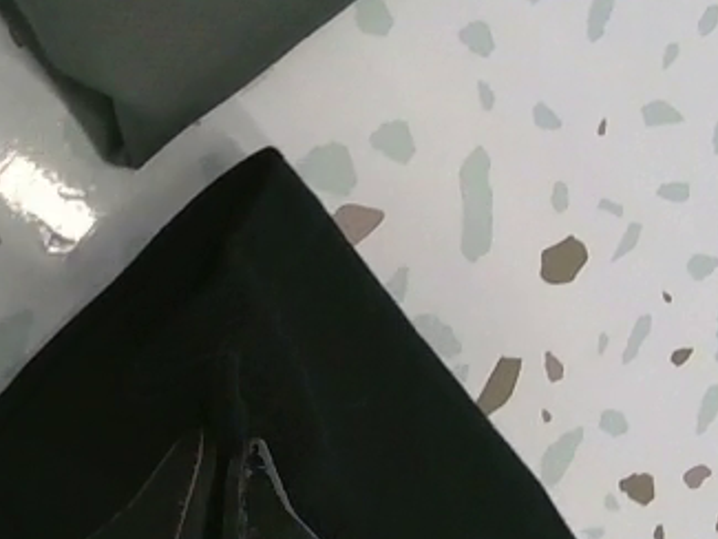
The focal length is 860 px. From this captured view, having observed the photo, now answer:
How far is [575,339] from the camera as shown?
27.7 centimetres

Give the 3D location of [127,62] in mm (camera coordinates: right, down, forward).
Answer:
(-46, -41, 169)

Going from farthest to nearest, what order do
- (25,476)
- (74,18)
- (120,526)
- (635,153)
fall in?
(635,153), (25,476), (74,18), (120,526)

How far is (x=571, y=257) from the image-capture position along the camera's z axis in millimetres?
271

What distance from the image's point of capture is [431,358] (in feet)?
0.789

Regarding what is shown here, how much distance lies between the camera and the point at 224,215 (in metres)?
0.206

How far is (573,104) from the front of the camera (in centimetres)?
26.4

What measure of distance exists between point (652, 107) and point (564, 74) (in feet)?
0.125

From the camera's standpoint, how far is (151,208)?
0.657ft

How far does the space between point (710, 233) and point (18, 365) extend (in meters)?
0.228

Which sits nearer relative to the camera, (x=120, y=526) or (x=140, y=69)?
(x=120, y=526)

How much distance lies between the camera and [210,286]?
0.662 feet

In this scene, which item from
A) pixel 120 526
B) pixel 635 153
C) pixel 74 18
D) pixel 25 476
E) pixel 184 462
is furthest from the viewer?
pixel 635 153

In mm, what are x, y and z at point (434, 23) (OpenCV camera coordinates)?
(19, -65, 234)

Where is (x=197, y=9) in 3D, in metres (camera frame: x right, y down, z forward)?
(-0.033, -0.052, 0.174)

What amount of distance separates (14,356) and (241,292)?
0.179ft

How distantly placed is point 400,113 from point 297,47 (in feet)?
0.114

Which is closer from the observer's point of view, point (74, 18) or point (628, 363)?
point (74, 18)

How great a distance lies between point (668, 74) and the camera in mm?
282

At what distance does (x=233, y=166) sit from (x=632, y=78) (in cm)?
13.5

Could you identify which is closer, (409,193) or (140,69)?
(140,69)

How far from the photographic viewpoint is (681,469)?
31.3cm

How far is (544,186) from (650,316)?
0.215 feet
